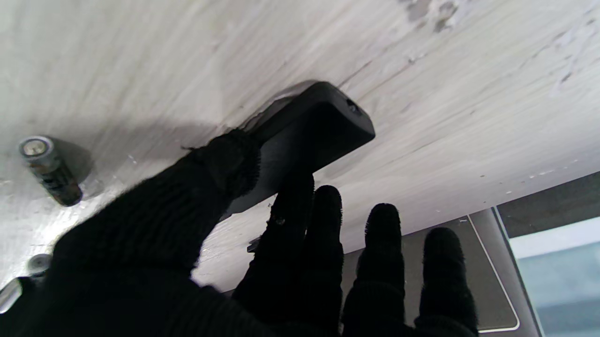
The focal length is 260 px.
<question>Where in the image can you see a remote? If it isn't there, say "absent".</question>
<answer>(323,126)</answer>
<question>Find the distance between the surface at (270,159) and the camera. (Unit: cm) Leave out the unit.</question>
<answer>11.4</answer>
<question>What's the camera's distance to the surface at (173,118) in cm? Leave out the unit.</question>
<answer>9.2</answer>
